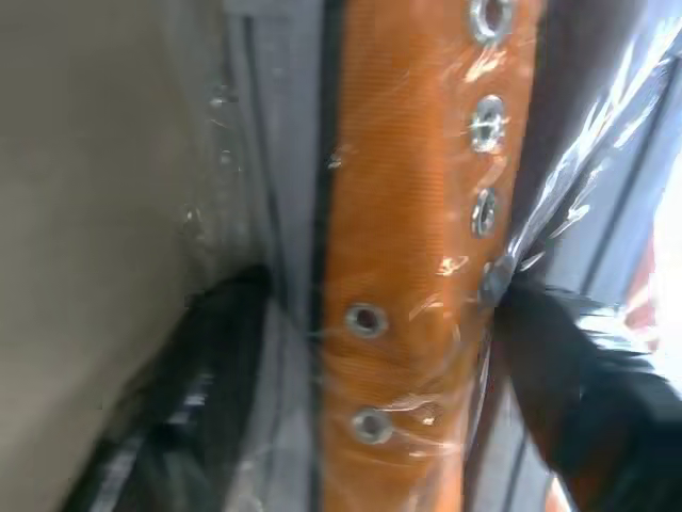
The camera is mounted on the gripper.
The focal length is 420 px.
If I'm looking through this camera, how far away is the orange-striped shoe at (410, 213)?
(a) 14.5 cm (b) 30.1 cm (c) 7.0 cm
(c)

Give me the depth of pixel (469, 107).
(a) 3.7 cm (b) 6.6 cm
(b)

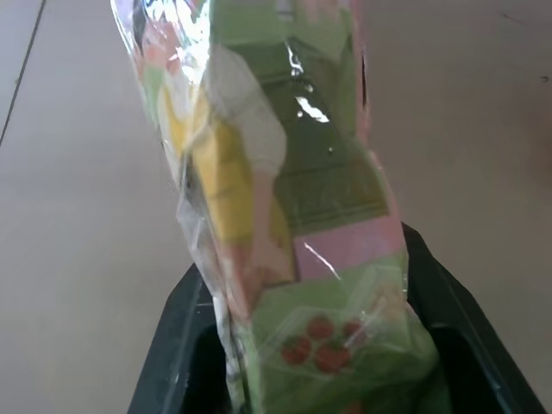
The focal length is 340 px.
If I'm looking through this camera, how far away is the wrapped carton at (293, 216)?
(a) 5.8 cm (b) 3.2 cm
(a)

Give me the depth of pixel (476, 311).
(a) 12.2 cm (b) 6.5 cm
(b)

